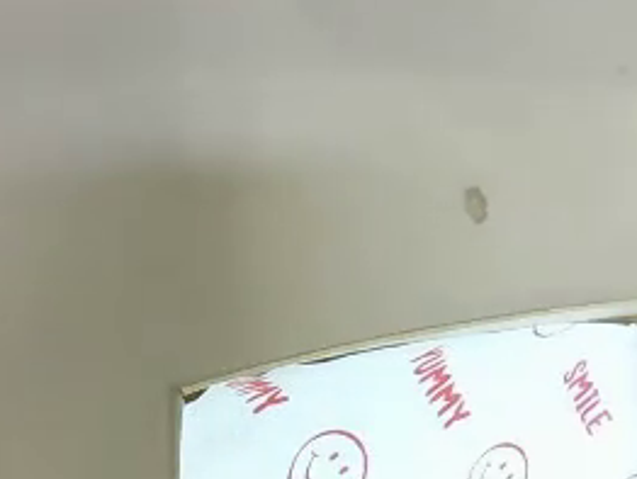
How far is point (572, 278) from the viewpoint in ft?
1.32

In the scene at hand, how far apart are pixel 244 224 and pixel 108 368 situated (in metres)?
0.08

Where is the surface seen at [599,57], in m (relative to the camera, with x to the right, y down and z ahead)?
(0.131, -0.087, 0.394)

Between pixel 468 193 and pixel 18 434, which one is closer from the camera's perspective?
pixel 18 434

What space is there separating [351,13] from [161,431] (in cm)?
19.2

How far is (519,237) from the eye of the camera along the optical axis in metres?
0.39

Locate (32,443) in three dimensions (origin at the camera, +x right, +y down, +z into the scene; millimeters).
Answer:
(-118, 83, 343)

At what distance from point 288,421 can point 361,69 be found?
0.764 ft

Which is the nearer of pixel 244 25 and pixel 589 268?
pixel 244 25

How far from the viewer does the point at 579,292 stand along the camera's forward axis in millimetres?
405

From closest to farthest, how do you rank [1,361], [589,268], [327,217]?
[1,361]
[327,217]
[589,268]

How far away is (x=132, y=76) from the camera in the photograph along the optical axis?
0.34 m

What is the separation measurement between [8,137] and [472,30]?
0.20 metres

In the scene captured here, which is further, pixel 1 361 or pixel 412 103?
pixel 412 103

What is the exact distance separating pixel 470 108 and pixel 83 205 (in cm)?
16.8

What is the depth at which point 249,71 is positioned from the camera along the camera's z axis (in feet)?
1.15

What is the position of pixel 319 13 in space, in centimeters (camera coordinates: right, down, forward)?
(0.2, -9.3, 35.6)

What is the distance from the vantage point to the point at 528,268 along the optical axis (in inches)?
15.59

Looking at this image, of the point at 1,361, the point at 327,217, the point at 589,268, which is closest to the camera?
the point at 1,361

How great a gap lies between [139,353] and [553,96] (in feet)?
0.71

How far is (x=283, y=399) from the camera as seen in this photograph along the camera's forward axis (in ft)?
0.51

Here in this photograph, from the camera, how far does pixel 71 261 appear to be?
340mm

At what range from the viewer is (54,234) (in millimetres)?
337
